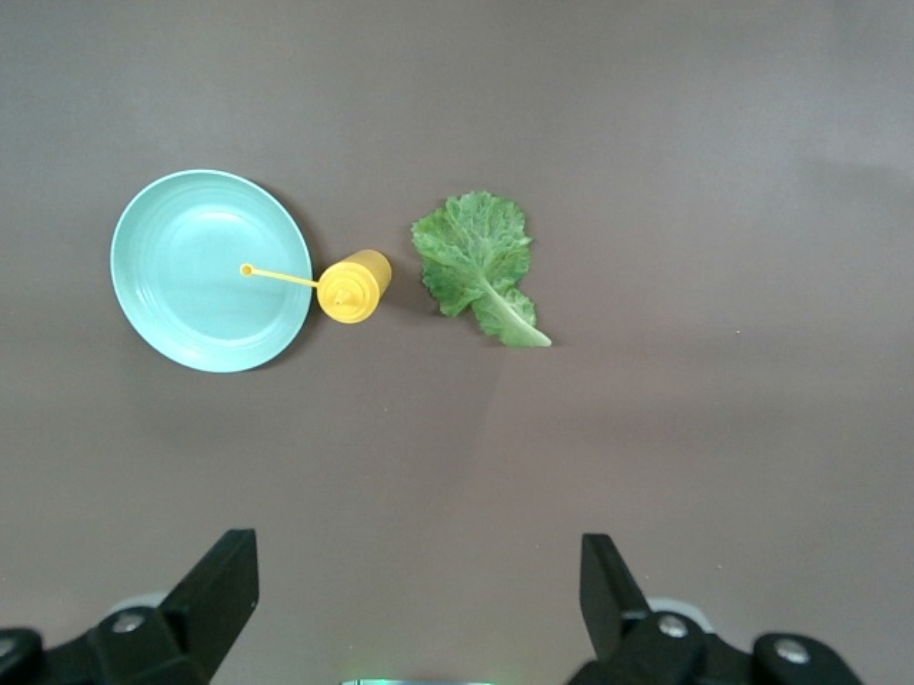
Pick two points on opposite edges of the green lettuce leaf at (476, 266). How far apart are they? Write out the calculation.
Actual span ~ 13.9 cm
Edge pixels: (463, 195), (490, 334)
Span in pixels = sqrt((490 - 463)**2 + (334 - 195)**2) = 142 px
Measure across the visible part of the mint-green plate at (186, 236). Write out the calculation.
Actual span ~ 19.8 cm
Edge pixels: (210, 170), (210, 370)
Span in pixels = 370 - 170 = 200 px
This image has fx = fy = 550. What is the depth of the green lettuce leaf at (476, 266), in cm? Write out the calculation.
Distance from the camera = focal length * actual span / span in pixels = 550 * 13.9 / 142 = 53.8 cm
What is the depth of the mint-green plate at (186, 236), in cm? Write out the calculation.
Distance from the camera = focal length * actual span / span in pixels = 550 * 19.8 / 200 = 54.5 cm
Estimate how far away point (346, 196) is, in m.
0.547
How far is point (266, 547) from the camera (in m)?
0.637
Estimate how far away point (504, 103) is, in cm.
52.6
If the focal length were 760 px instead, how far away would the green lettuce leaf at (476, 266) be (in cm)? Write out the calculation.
Distance from the camera = focal length * actual span / span in pixels = 760 * 13.9 / 142 = 74.4 cm
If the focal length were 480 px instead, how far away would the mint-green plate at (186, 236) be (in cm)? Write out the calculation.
Distance from the camera = focal length * actual span / span in pixels = 480 * 19.8 / 200 = 47.5 cm
